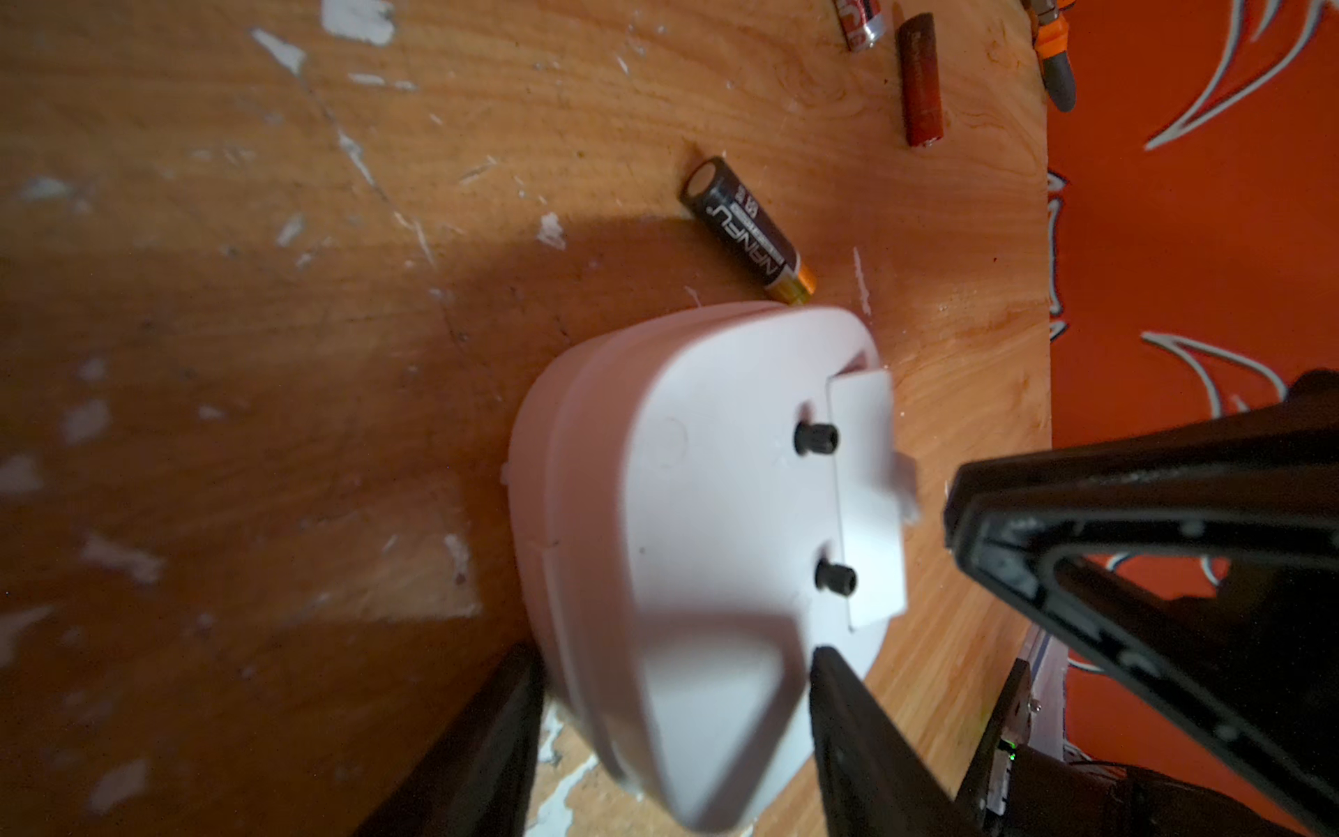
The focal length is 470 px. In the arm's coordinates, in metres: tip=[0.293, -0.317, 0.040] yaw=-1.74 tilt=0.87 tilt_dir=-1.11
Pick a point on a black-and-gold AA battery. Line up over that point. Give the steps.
Black-and-gold AA battery: at (718, 199)
Where the gripper would land: (678, 670)
Error right in the image ≈ 0.022 m
Error up in the image ≈ 0.098 m
Image right, in the arm's axes = (cos(yaw), sin(yaw)) = (cos(-1.74), sin(-1.74)) = (-0.168, -0.986)
Image up, in the arm's axes = (-sin(yaw), cos(yaw)) = (0.986, -0.168)
Move = error right · image right + error up · image up = 0.022 · (-0.168, -0.986) + 0.098 · (0.986, -0.168) = (0.093, -0.038) m
New position = tip + move = (0.293, -0.317) + (0.093, -0.038) = (0.386, -0.355) m
Distance to move = √(0.093² + (-0.038)²) = 0.100 m
Lined up before moving (within 0.02 m)? 0.100 ≥ 0.02, so no
